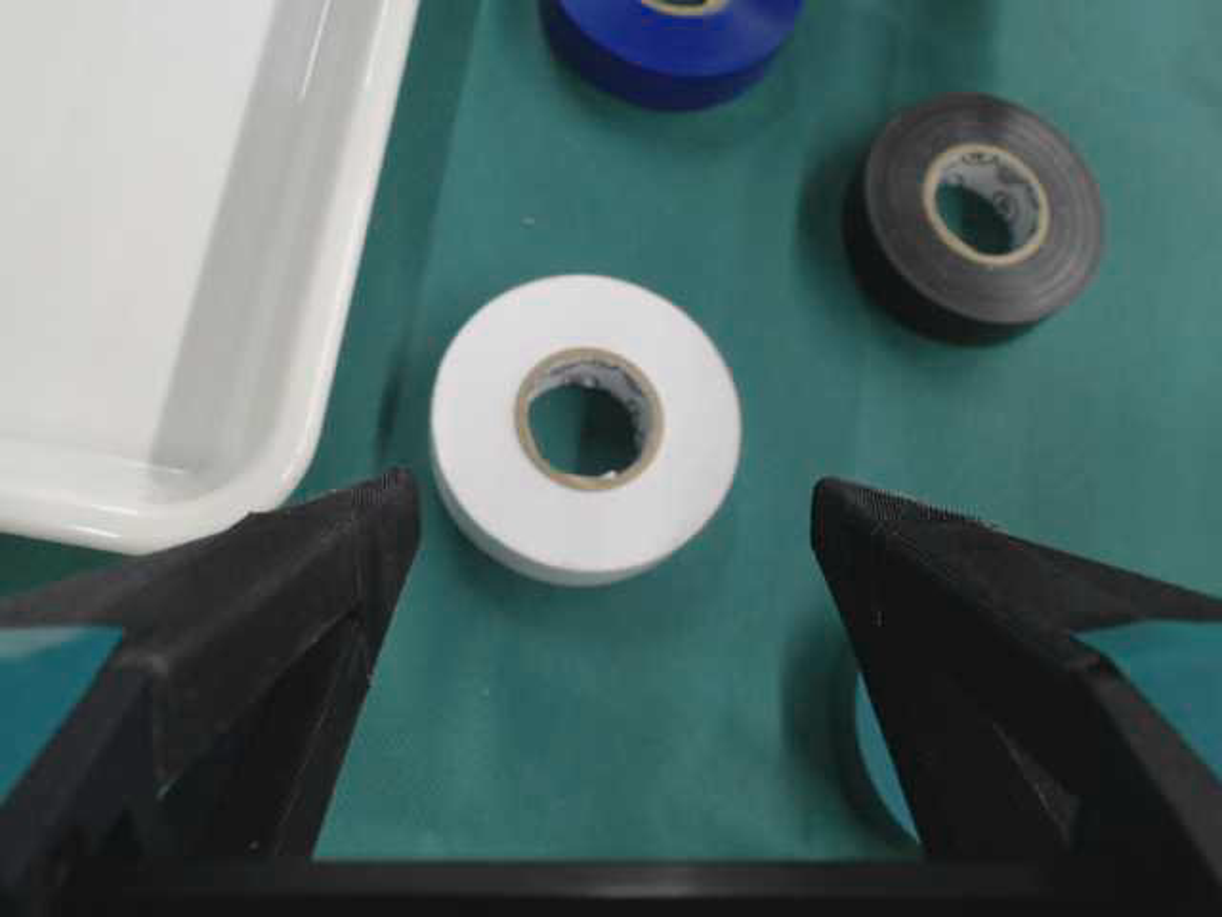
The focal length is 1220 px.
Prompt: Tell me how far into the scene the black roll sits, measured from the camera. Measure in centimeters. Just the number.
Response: 31.8

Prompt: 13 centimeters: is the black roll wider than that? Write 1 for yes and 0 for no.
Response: 0

